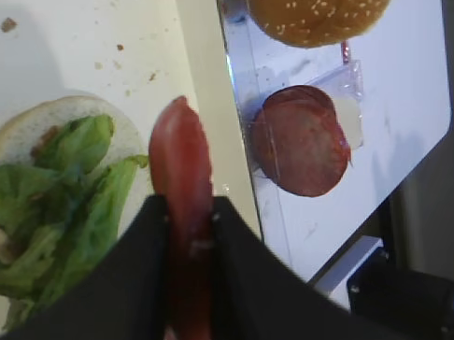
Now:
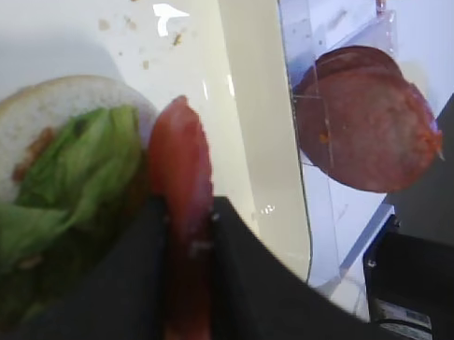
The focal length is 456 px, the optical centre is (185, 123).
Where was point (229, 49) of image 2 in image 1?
[195, 85]
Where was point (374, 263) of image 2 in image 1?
[357, 289]
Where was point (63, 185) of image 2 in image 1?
[60, 158]
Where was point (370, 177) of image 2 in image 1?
[305, 184]
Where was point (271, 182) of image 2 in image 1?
[230, 187]
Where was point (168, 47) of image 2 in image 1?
[145, 81]
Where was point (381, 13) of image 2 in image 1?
[347, 62]
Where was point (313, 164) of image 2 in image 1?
[266, 177]
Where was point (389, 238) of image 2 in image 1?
[374, 268]
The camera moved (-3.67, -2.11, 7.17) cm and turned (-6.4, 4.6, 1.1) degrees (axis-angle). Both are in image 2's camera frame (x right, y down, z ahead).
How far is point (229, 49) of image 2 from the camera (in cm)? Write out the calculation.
Same point in image 1: (195, 85)
Lens distortion: small
Corrected for the turn = (195, 85) rotated by (6.4, -4.6, -1.1) degrees = (157, 33)
Shift in x = 157 - 229 = -72 px
Pixels from centre = 157 - 185 = -28 px
Depth = (focal length * move right - pixels from centre * move ahead) / shift = (456 * (-3.67) - (-28) * 7.17) / (-72) = (-1673.52 - (-200.76)) / (-72) = -1472.76 / (-72) = 20.5 cm
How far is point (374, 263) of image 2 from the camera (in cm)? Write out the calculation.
Same point in image 1: (357, 289)
Lens distortion: small
Corrected for the turn = (357, 289) rotated by (6.4, -4.6, -1.1) degrees = (314, 227)
Shift in x = 314 - 374 = -60 px
Pixels from centre = 314 - 185 = 129 px
Depth = (focal length * move right - pixels from centre * move ahead) / shift = (456 * (-3.67) - 129 * 7.17) / (-60) = (-1673.52 - 924.93) / (-60) = -2598.45 / (-60) = 43.3 cm
